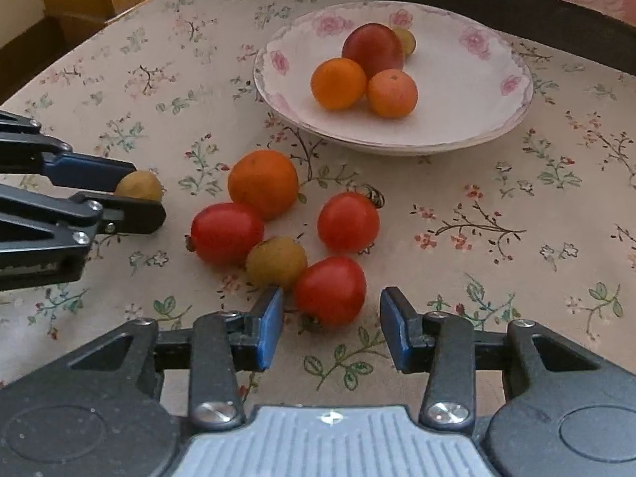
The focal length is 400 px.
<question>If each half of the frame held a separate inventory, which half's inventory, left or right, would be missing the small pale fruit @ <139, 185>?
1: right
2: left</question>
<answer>1: right</answer>
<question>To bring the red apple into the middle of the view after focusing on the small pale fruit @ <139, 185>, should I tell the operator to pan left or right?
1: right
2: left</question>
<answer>1: right</answer>
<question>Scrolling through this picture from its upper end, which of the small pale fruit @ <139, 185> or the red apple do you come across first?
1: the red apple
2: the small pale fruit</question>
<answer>1: the red apple</answer>
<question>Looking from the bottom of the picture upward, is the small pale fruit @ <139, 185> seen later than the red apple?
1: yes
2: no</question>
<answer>2: no</answer>
